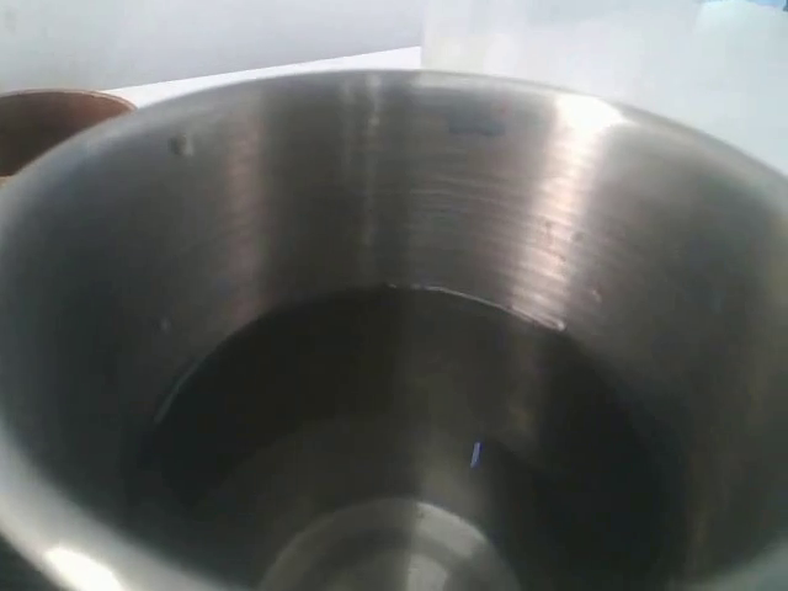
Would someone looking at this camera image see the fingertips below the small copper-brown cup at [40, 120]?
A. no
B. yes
B

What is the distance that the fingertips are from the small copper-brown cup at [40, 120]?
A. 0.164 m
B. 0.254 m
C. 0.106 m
A

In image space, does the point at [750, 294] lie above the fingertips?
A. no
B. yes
B

